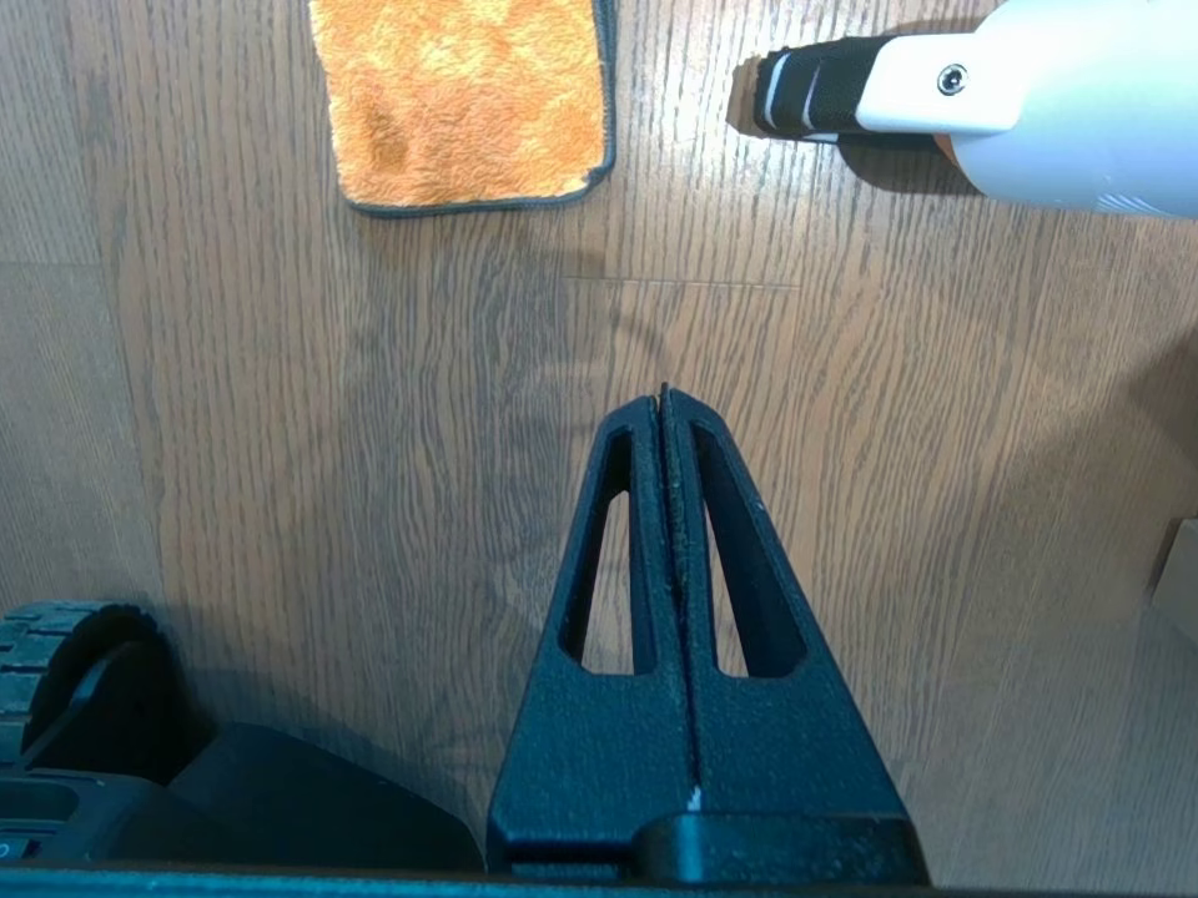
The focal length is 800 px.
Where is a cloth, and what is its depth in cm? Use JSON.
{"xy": [466, 99], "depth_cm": 39.2}
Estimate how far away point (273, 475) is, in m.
0.476
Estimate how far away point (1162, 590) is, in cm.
49.2
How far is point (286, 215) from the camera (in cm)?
42.1
